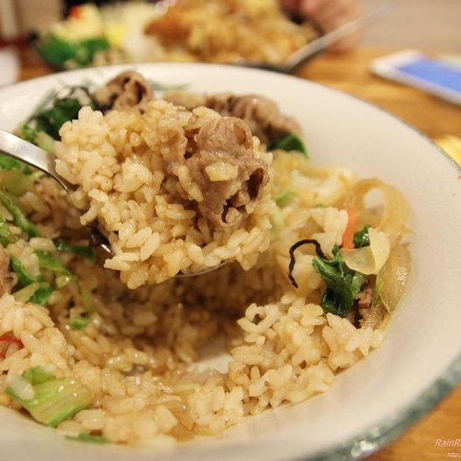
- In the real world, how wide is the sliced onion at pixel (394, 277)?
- 1 cm
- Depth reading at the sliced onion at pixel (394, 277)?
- 28 cm
